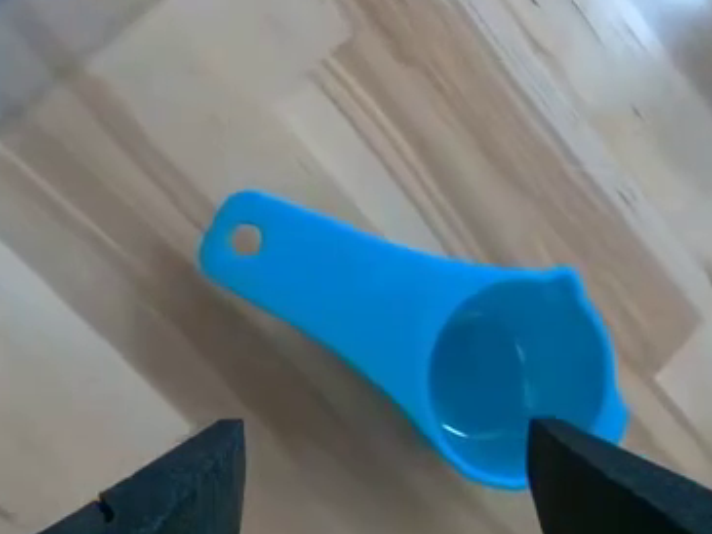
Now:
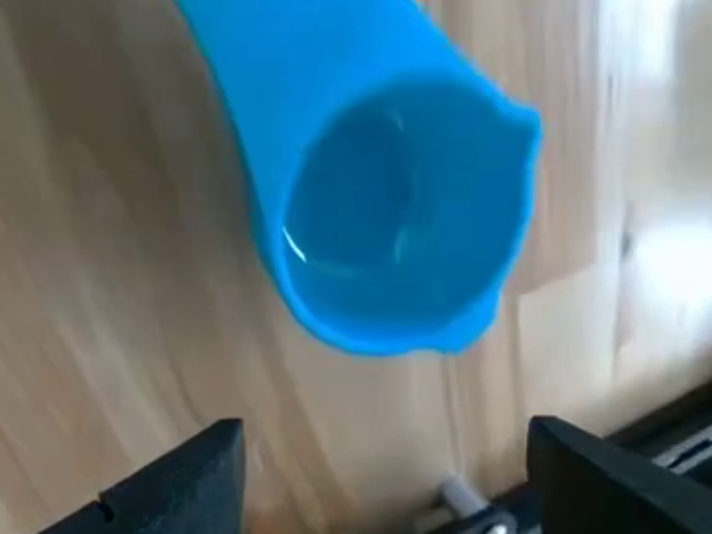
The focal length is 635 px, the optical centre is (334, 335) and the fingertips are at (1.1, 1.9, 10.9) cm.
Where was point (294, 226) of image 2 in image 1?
[449, 416]
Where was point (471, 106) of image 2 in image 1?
[520, 287]
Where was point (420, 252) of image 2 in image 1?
[545, 393]
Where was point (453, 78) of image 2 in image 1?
[499, 281]
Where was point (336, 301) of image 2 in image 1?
[501, 455]
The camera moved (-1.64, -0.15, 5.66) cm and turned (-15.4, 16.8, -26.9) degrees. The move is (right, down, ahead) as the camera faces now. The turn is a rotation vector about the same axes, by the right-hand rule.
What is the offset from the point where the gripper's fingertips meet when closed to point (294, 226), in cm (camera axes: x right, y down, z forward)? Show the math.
In image 1: (449, 416)
Lens distortion: small
Corrected for the turn = (449, 416) rotated by (15.4, -16.8, 26.9) degrees = (258, 249)
Disparity in x = 258 - 294 = -36 px
Pixels from centre = 258 - 334 = -76 px
Depth = (focal length * move right - pixels from centre * move ahead) / disparity = (635 * (-1.64) - (-76) * 5.66) / (-36) = (-1041.4 - (-430.16)) / (-36) = -611.24 / (-36) = 17.0 cm
Right of the camera = (x - centre x) * depth / focal length = (294 - 334) * 17.0 / 635 = -1.1 cm
Down from the camera = (y - centre y) * depth / focal length = (226 - 335) * 17.0 / 635 = -2.9 cm
From the fingertips = (right, down, depth) - fingertips = (-1.1, -2.9, 17.0) - (1.1, 1.9, 10.9) = (-2.2, -4.8, 6.1) cm
Between the fingers? no
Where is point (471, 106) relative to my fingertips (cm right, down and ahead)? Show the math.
In image 1: (520, 287)
Lens distortion: small
Corrected for the turn = (520, 287) rotated by (15.4, -16.8, 26.9) degrees = (379, 167)
Disparity in x = 379 - 471 = -92 px
Pixels from centre = 379 - 334 = 45 px
Depth = (focal length * move right - pixels from centre * move ahead) / disparity = (635 * (-1.64) - 45 * 5.66) / (-92) = (-1041.4 - 254.7) / (-92) = -1296.1 / (-92) = 14.1 cm
Right of the camera = (x - centre x) * depth / focal length = (471 - 334) * 14.1 / 635 = 3.0 cm
Down from the camera = (y - centre y) * depth / focal length = (106 - 335) * 14.1 / 635 = -5.1 cm
From the fingertips = (right, down, depth) - fingertips = (3.0, -5.1, 14.1) - (1.1, 1.9, 10.9) = (1.9, -7.0, 3.2) cm
Between the fingers? no
